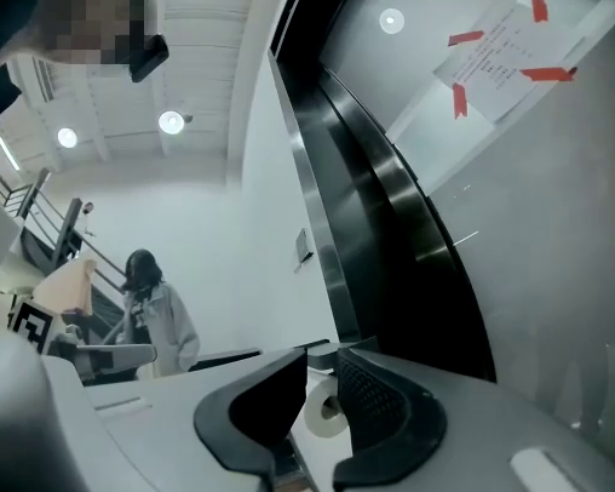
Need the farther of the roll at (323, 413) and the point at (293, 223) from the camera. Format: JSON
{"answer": "point at (293, 223)"}
